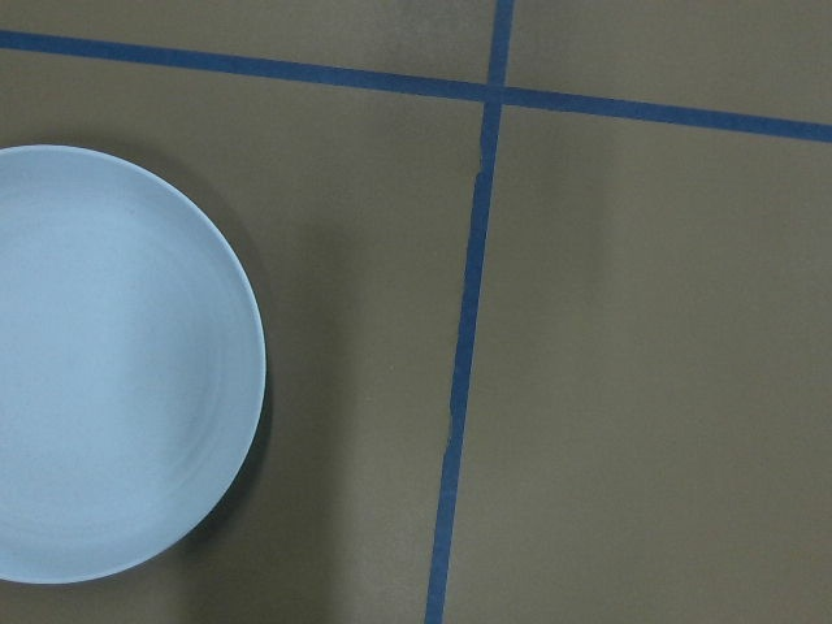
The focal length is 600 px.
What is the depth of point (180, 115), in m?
0.34
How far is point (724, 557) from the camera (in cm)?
34.6
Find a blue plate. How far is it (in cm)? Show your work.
Pixel: (105, 365)
Edges: (133, 164), (133, 566)
Size in the image = 566 - 164 = 402 px
Physical size ~ 21.3 cm
Distance from the camera = focal length * physical size / size in the image = 600 * 21.3 / 402 = 31.8 cm
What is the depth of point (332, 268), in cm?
34.0
